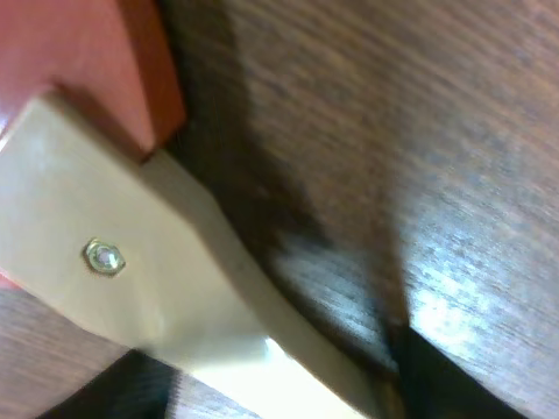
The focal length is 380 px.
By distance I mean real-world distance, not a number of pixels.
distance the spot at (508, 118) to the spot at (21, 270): 3.6 inches.
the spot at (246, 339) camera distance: 2.9 inches.
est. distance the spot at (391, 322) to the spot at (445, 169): 1.6 inches.
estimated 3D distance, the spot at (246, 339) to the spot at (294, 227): 1.0 inches.
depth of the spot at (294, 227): 3.3 inches.
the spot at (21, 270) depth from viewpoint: 2.5 inches.
